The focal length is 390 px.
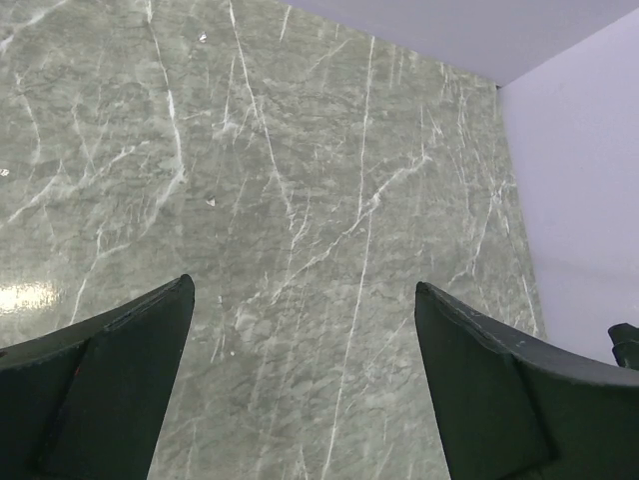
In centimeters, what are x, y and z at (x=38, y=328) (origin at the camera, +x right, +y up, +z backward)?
(-22.8, -7.0, -31.5)

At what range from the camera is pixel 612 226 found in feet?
2.114

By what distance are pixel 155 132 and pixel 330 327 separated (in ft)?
0.945

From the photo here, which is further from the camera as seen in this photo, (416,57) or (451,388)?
(416,57)

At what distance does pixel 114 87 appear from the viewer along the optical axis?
38.6 centimetres

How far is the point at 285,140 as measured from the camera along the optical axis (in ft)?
1.583

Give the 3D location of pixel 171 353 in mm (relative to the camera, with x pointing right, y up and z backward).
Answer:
(-48, -36, -128)

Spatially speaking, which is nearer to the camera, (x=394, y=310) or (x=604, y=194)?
(x=394, y=310)

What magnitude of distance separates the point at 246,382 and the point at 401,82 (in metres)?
0.506

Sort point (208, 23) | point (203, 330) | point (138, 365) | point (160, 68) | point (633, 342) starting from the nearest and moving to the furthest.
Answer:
point (138, 365), point (633, 342), point (203, 330), point (160, 68), point (208, 23)

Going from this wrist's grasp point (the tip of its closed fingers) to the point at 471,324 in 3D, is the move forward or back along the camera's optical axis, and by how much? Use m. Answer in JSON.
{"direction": "back", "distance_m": 0.049}

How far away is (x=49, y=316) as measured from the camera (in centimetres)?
32.1

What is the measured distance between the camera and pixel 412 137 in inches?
24.19

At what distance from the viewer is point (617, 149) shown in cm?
64.0

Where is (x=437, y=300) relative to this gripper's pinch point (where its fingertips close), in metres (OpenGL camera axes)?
(0.044, -0.001, 0.026)

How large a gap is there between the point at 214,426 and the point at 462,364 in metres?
0.337

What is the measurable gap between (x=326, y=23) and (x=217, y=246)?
0.376 metres

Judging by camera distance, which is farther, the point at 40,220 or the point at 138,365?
the point at 40,220

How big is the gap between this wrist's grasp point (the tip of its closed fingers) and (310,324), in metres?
0.310

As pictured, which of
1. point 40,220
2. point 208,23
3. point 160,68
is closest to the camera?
point 40,220

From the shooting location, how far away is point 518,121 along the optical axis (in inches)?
30.83

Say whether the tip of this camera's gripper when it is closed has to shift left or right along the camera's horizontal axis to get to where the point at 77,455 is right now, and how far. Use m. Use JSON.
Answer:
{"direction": "left", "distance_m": 0.044}

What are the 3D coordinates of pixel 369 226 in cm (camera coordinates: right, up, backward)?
(7.0, 2.2, -52.8)

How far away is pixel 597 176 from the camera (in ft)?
2.175

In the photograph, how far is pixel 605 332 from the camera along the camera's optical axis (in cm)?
65.3

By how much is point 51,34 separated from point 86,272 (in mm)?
229

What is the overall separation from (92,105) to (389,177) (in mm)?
378
